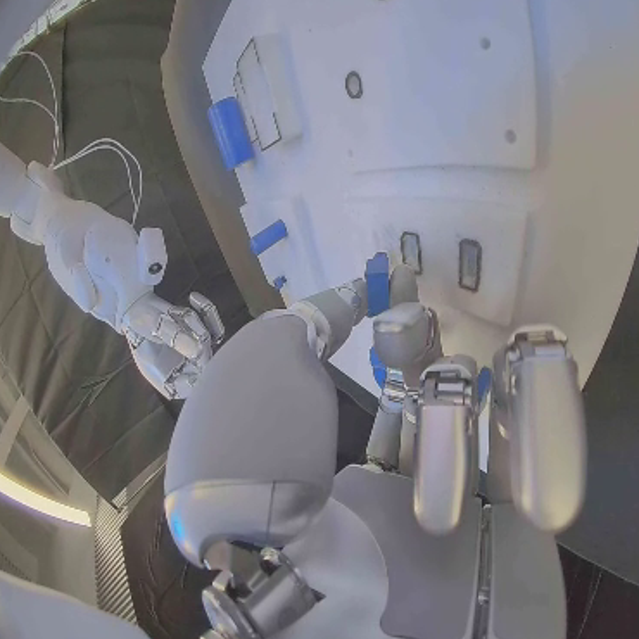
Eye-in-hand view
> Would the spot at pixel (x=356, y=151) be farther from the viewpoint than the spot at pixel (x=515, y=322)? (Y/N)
Y.
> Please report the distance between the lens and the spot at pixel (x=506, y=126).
Approx. 0.059 m.
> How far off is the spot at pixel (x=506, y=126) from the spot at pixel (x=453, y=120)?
Approx. 0.023 m.
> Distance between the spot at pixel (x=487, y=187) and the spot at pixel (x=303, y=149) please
Approx. 0.137 m.
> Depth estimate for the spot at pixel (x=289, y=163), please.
Approx. 0.192 m.
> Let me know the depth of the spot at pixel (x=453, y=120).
Approx. 0.075 m.
